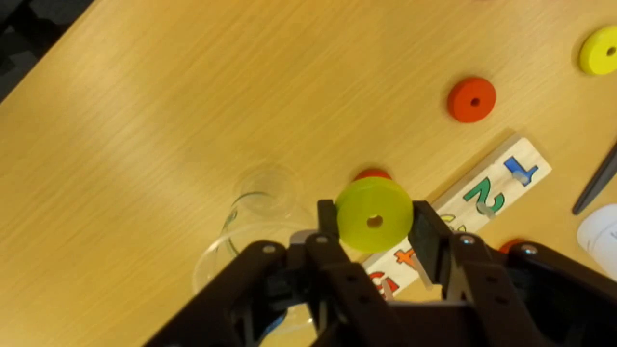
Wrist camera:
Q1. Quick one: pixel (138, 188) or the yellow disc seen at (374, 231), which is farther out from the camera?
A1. Pixel (138, 188).

